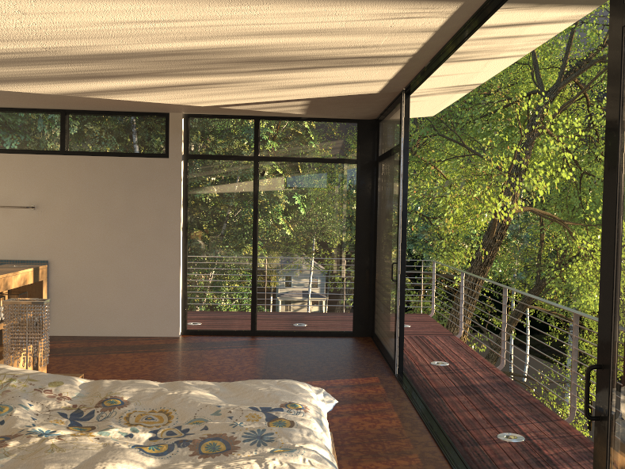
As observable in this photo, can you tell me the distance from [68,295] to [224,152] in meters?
2.32

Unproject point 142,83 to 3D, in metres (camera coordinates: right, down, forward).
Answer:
(-1.04, -0.93, 4.37)

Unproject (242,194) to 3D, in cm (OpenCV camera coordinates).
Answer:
(-78, -45, 794)

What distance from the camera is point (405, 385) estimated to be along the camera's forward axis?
226 inches

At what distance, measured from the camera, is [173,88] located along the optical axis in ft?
15.3

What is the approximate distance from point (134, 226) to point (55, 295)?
1148mm

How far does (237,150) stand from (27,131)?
228 centimetres

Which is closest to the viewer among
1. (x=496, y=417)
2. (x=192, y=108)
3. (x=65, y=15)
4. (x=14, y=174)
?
(x=65, y=15)

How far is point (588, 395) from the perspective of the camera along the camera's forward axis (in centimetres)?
204

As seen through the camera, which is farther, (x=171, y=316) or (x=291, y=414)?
(x=171, y=316)

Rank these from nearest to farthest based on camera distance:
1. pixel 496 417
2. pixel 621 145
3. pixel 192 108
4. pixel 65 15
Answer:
1. pixel 621 145
2. pixel 65 15
3. pixel 496 417
4. pixel 192 108

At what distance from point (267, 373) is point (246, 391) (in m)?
2.94

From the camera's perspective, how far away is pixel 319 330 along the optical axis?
8.02 m

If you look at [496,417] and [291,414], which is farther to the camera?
[496,417]

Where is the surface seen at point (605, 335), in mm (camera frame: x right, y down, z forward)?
(866, 298, 2028)

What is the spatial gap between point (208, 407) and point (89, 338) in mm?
5141

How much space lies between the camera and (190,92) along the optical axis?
16.0 feet

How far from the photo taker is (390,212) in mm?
6646

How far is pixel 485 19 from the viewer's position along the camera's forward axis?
3.71 m

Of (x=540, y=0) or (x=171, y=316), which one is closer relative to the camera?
(x=540, y=0)

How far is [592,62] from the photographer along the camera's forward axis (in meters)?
13.1

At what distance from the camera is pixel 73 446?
2389 millimetres

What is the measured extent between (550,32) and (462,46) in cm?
58
